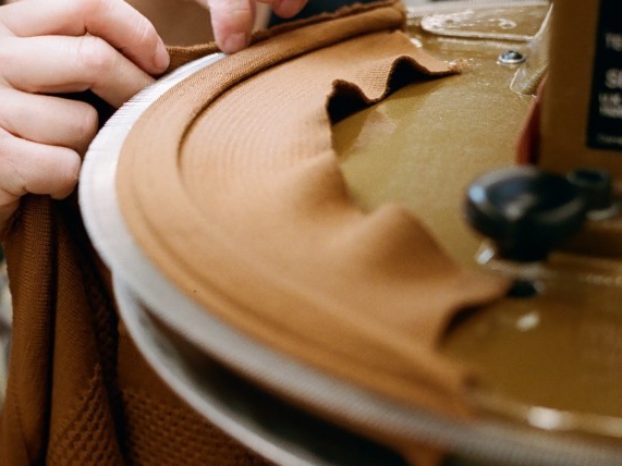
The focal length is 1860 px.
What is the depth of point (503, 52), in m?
1.06
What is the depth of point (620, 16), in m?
0.86
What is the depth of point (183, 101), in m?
0.96
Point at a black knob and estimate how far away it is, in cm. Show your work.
Location: (524, 211)
Opposite edges: (464, 207), (586, 215)
Apparent span = √((586 − 464)² + (215 − 207)²) = 122 px
Real span ≈ 5.3 cm
Distance from the camera = focal length × real span / apparent span = 1860 × 5.3 / 122 = 80.8 cm
